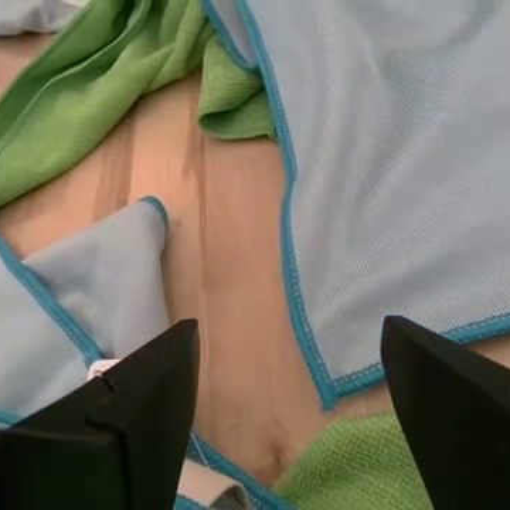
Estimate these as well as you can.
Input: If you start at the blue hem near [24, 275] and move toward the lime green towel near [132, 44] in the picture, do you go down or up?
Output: Up
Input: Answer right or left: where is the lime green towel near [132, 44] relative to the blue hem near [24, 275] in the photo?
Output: Right
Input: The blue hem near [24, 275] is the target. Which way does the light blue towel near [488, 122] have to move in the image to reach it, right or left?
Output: Left
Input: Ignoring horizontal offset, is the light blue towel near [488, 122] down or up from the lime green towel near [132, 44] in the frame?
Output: Down
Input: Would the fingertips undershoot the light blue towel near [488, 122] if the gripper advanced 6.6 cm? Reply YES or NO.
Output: YES
